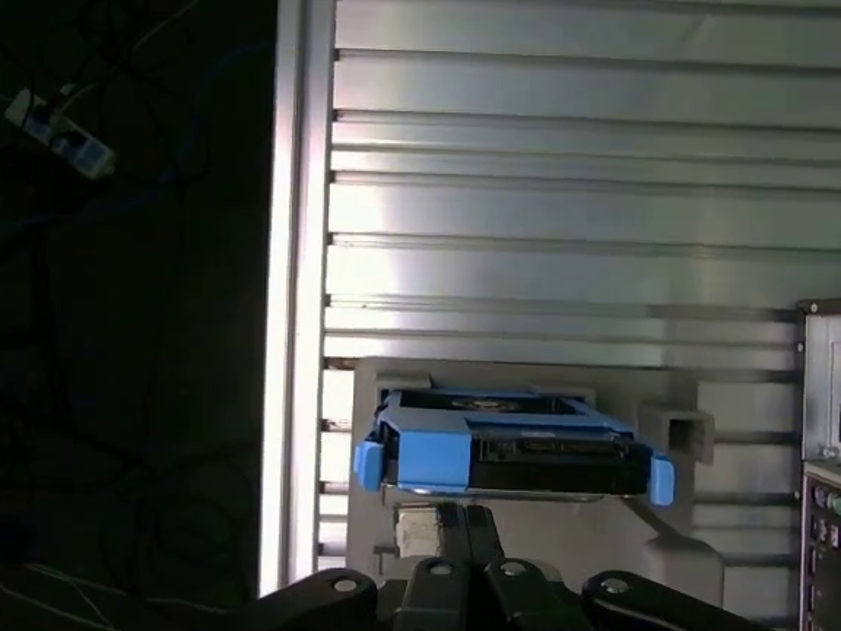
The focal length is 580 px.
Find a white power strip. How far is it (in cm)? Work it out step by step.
Location: (70, 143)
Edge pixels: (14, 101), (112, 172)
Span in the image = sqrt((112 - 14)^2 + (172 - 101)^2) = 121 px
Real span ≈ 25.1 cm
Depth = focal length * real span / span in the image = 580 * 25.1 / 121 = 120.3 cm
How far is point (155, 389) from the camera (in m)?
1.19
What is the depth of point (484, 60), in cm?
37.3
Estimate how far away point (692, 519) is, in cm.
36.8
